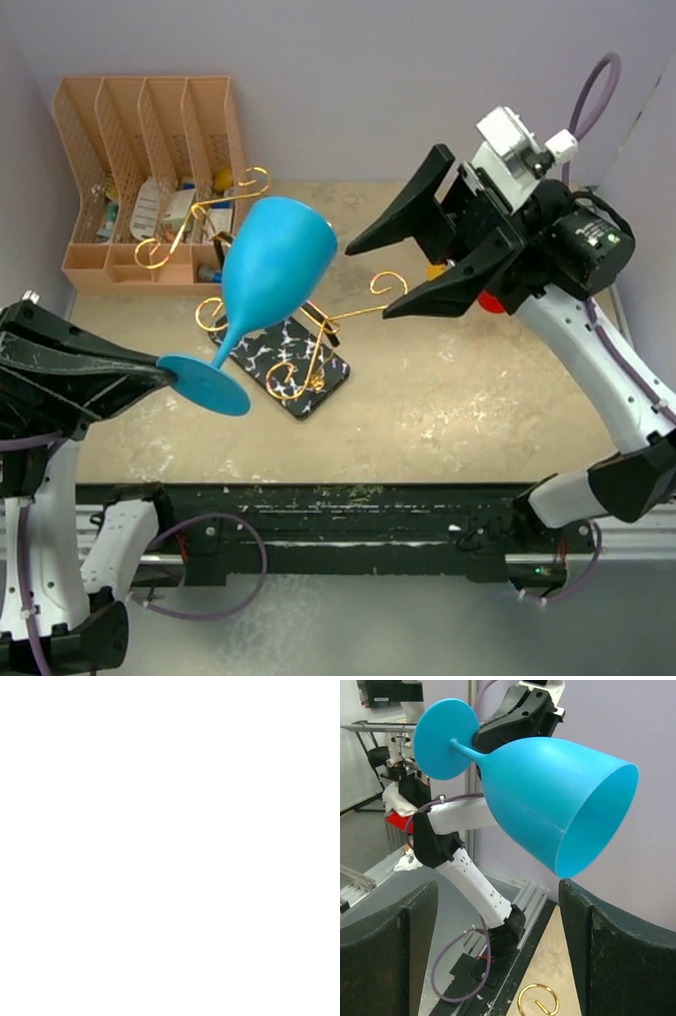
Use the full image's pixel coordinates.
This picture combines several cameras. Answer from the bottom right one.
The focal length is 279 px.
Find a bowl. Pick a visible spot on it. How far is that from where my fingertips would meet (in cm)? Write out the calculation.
Where the fingertips would meet: pixel (497, 883), depth ≈ 15.0 cm
Bowl: pixel (552, 786), depth ≈ 15.1 cm
Ahead = object depth - fingertip depth = 15.1 - 15.0 = 0.1 cm
Right of the fingertips ≈ 3.0 cm
Down from the fingertips ≈ -5.2 cm
Straight-line distance = √(ahead² + right² + down²) = √(0.1² + 3.0² + (-5.2)²) = 6.0 cm
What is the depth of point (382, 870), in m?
0.977
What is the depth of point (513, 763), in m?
0.174
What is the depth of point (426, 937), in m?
0.124
